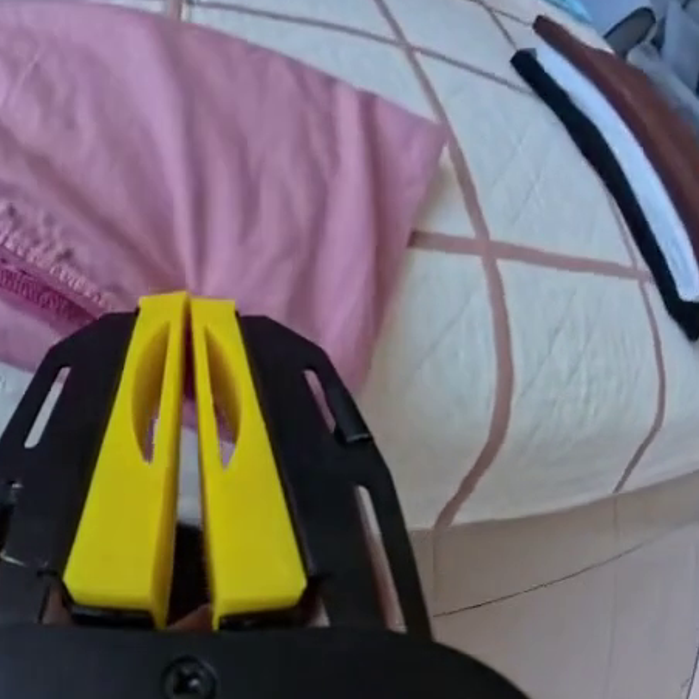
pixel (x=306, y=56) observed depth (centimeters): 22.0
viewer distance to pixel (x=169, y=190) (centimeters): 14.7
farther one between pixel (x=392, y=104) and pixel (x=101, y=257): pixel (x=392, y=104)
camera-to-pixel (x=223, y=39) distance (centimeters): 18.7
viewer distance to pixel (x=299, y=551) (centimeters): 6.6
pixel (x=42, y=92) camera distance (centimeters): 13.8
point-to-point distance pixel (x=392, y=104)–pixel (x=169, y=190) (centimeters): 13.6
